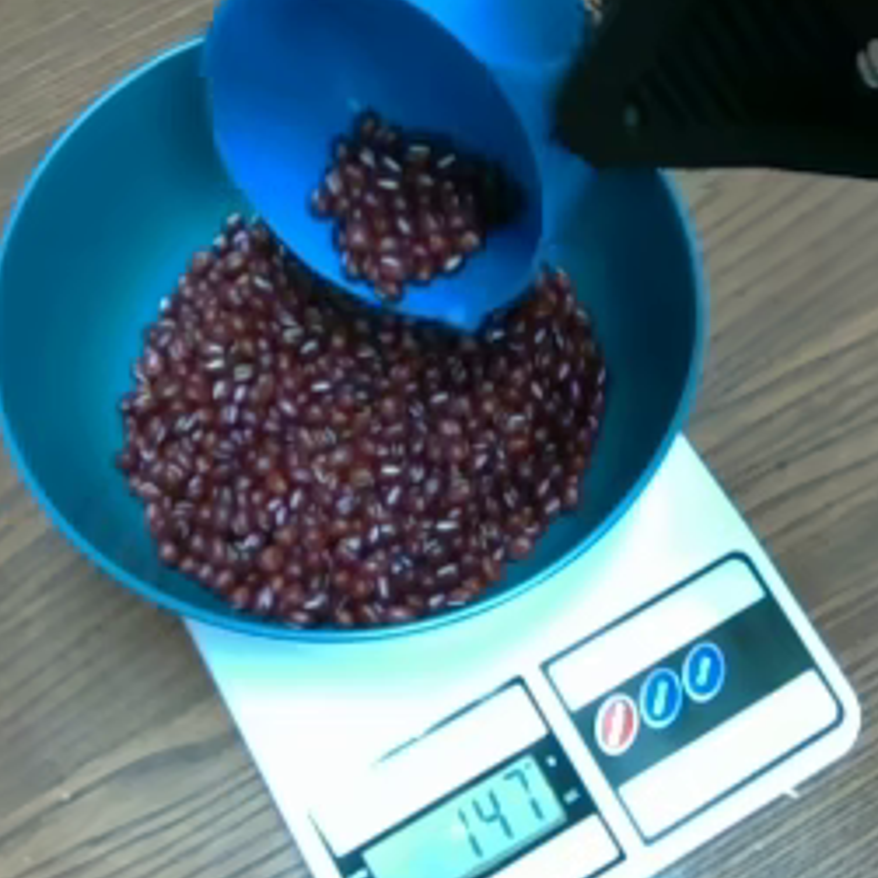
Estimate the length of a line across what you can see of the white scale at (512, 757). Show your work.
Actual size ≈ 15.1 cm
Opposite edges: (292, 827), (780, 583)
Apparent size = √((780 − 292)² + (827 − 583)²) = 546 px
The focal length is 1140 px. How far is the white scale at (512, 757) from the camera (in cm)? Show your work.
Depth = focal length × actual size / apparent size = 1140 × 15.1 / 546 = 31.5 cm
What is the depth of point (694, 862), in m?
0.314
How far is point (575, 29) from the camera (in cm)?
22.2
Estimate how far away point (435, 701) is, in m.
0.311
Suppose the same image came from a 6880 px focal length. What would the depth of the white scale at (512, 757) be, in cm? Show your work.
Depth = focal length × actual size / apparent size = 6880 × 15.1 / 546 = 190.3 cm
